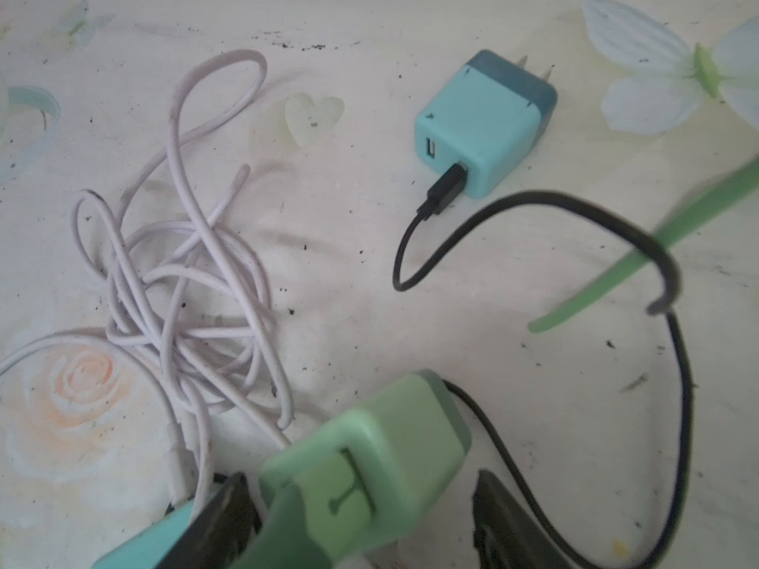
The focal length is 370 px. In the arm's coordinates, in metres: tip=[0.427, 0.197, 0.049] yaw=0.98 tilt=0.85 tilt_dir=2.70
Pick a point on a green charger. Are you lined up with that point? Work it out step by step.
Green charger: at (374, 447)
Going straight down, the gripper lands at: (356, 492)
Gap right in the image ≈ 0.008 m
Gap up in the image ≈ 0.010 m
Image right, in the arm's axes = (cos(yaw), sin(yaw)) = (cos(0.98), sin(0.98)) = (0.557, 0.830)
Image up, in the arm's axes = (-sin(yaw), cos(yaw)) = (-0.830, 0.557)
Move = gap right × image right + gap up × image up = 0.008 × (0.557, 0.830) + 0.010 × (-0.830, 0.557) = (-0.004, 0.012) m
New position = tip + move = (0.427, 0.197) + (-0.004, 0.012) = (0.423, 0.209) m
Length of the move = √((-0.004)² + 0.012²) = 0.013 m
Lined up (within 0.02 m)? 0.013 < 0.02, so yes
